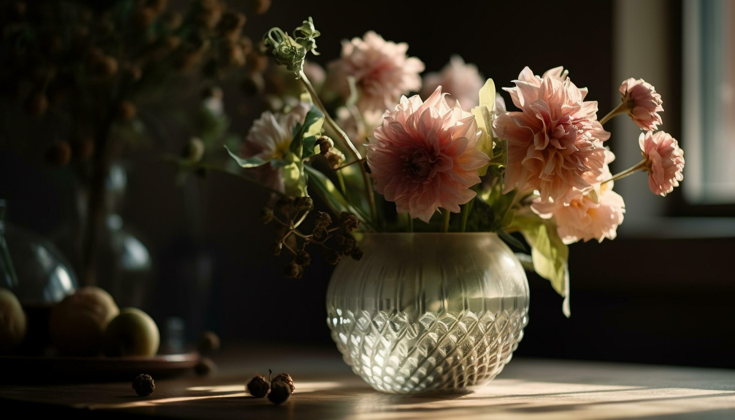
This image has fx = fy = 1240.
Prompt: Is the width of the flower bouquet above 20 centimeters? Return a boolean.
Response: true

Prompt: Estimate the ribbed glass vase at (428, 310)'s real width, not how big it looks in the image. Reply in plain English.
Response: Side to side, the width of the ribbed glass vase at (428, 310) is about 17.7 centimeters.

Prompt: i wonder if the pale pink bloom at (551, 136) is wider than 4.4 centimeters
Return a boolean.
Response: true

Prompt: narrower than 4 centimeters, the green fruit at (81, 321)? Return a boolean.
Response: false

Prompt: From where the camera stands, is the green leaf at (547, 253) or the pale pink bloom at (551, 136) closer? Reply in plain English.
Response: Measured from the camera, the closer of the green leaf at (547, 253) and the pale pink bloom at (551, 136) is the pale pink bloom.

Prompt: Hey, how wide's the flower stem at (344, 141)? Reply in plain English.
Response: The width of the flower stem at (344, 141) is 0.7 centimeters.

